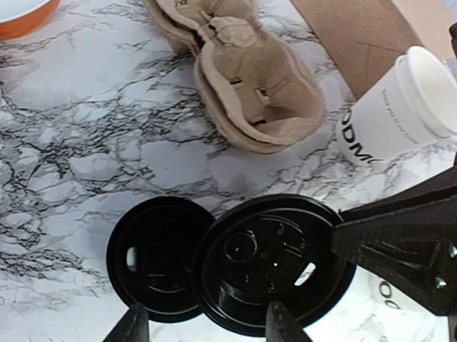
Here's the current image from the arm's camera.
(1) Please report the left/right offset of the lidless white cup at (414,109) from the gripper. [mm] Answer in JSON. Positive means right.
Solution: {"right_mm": 169}
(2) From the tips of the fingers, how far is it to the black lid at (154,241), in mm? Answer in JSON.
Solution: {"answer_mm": 128}
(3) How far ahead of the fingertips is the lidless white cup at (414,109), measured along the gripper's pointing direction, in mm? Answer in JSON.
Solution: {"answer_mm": 139}
